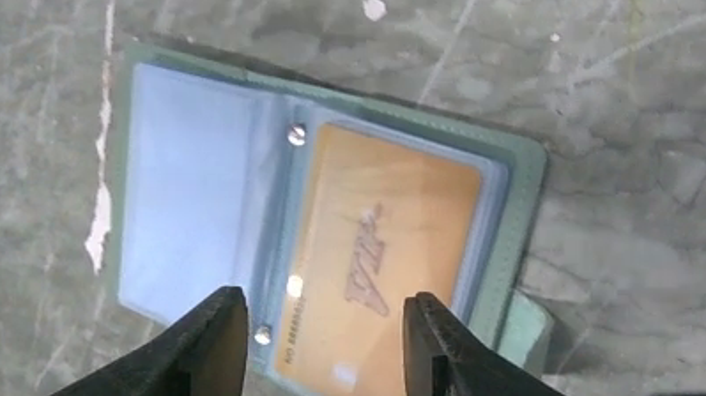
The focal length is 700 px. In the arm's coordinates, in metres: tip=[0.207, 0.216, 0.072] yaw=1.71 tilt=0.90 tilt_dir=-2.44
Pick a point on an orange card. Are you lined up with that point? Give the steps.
Orange card: pixel (379, 271)
Spot straight below the gripper: (452, 251)
Gap right in the image: about -0.022 m
Gap up in the image: about -0.008 m
Image right, in the arm's axes = (cos(yaw), sin(yaw)) = (cos(1.71), sin(1.71)) = (-0.139, 0.990)
Image up, in the arm's axes = (-sin(yaw), cos(yaw)) = (-0.990, -0.139)
Move = gap right * image right + gap up * image up = -0.022 * (-0.139, 0.990) + (-0.008) * (-0.990, -0.139) = (0.011, -0.021) m
Target = tip + move = (0.207, 0.216) + (0.011, -0.021) = (0.218, 0.195) m
Length of the move = sqrt(0.011^2 + (-0.021)^2) = 0.024 m
Lined up (within 0.02 m)? 0.024 >= 0.02, so no
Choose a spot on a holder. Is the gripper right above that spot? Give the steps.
Holder: pixel (188, 197)
Spot straight below the gripper: (452, 251)
Gap right in the image: about -0.099 m
Gap up in the image: about 0.010 m
Image right, in the arm's axes = (cos(yaw), sin(yaw)) = (cos(1.71), sin(1.71)) = (-0.139, 0.990)
Image up, in the arm's axes = (-sin(yaw), cos(yaw)) = (-0.990, -0.139)
Move = gap right * image right + gap up * image up = -0.099 * (-0.139, 0.990) + 0.010 * (-0.990, -0.139) = (0.004, -0.099) m
Target = tip + move = (0.207, 0.216) + (0.004, -0.099) = (0.211, 0.117) m
Length of the move = sqrt(0.004^2 + (-0.099)^2) = 0.099 m
Lined up (within 0.02 m)? 0.099 >= 0.02, so no
